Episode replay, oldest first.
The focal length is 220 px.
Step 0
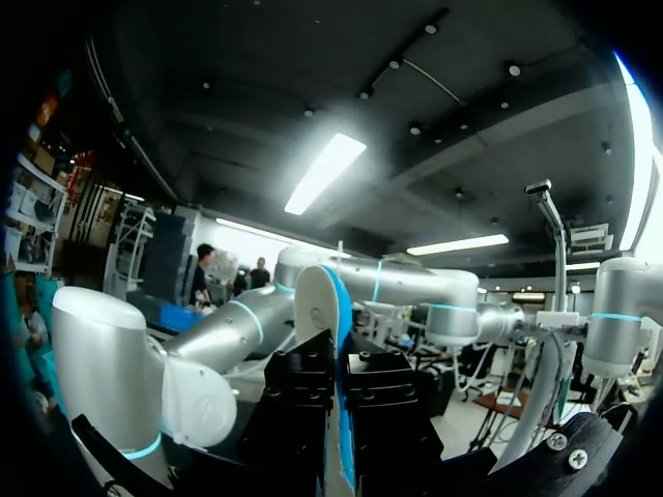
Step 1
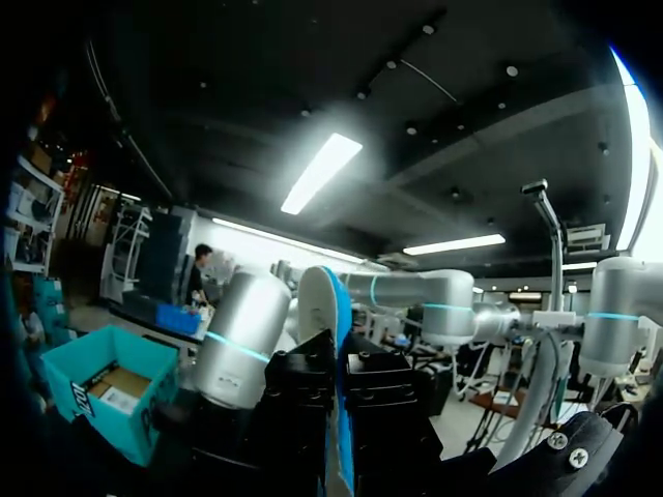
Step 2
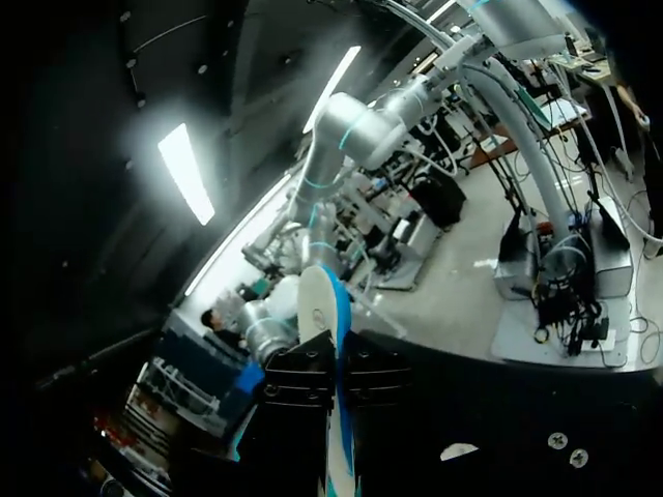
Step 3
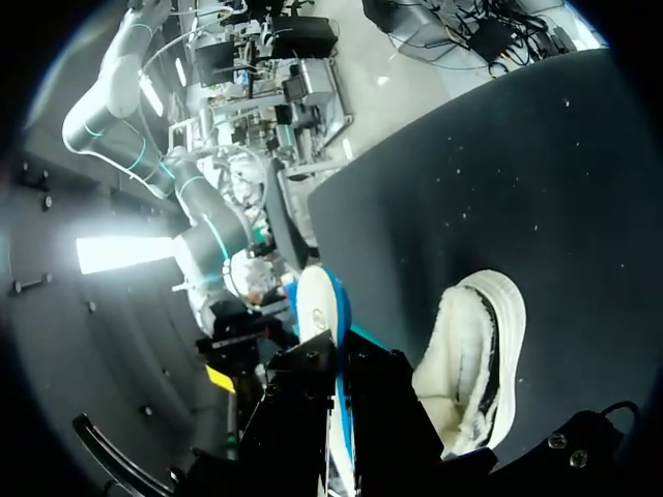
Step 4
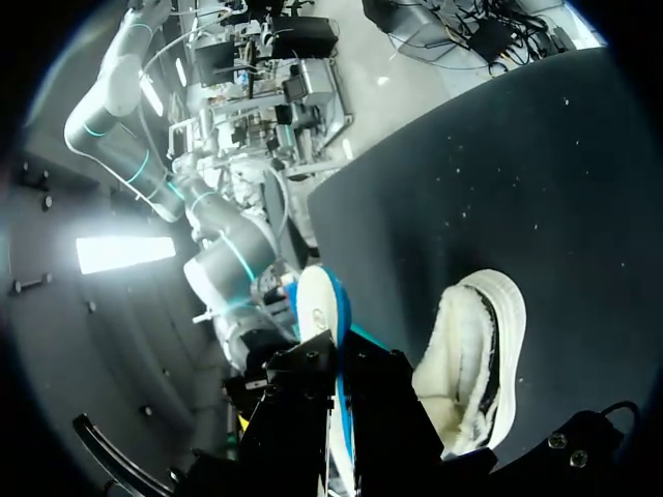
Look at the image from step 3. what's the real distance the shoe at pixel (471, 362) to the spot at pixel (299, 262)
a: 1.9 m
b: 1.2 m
b
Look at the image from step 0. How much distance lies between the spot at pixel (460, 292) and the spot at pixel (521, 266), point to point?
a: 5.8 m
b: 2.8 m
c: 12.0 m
a
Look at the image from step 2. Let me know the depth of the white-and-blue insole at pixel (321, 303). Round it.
0.1 m
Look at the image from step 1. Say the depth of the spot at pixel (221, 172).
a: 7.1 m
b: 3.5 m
b
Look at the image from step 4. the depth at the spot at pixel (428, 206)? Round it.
0.2 m
